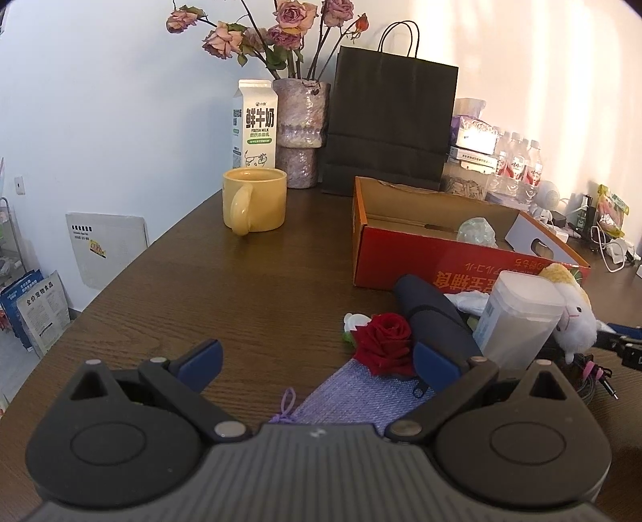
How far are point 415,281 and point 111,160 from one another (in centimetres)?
96.3

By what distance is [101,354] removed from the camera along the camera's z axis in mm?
201

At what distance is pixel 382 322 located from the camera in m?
0.23

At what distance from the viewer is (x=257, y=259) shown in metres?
0.37

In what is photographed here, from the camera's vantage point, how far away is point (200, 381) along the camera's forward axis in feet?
0.34

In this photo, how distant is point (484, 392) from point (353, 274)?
0.27 m

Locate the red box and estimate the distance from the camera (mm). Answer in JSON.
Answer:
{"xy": [462, 261], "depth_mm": 298}

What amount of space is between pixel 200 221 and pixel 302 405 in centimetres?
36.1

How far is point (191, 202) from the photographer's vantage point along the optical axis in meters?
0.81

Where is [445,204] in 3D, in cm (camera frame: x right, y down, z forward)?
(22.7, -11.3, 49.6)

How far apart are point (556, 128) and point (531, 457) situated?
0.95 metres

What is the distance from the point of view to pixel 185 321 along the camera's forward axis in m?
0.25

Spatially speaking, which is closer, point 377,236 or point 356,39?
point 377,236

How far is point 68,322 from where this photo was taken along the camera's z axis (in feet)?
3.57

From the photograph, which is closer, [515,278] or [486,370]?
[486,370]

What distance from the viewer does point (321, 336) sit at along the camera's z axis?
0.846 ft

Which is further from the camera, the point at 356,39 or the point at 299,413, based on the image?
the point at 356,39

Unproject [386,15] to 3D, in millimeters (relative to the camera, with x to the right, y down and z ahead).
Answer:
(163, -610, 520)
